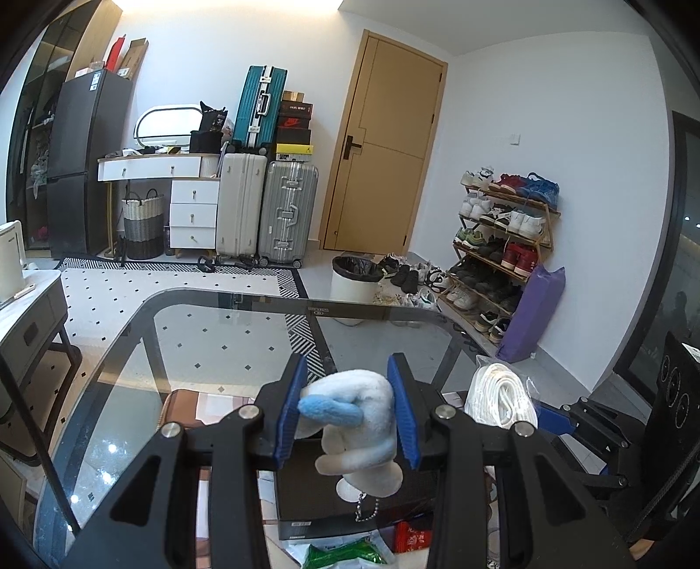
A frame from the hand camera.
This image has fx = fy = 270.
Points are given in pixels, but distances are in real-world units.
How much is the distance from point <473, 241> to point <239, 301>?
1.57 m.
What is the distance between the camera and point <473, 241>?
1.63 m.
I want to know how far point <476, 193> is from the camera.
1.59 m.
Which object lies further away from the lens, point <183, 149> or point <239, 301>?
Point <183, 149>.
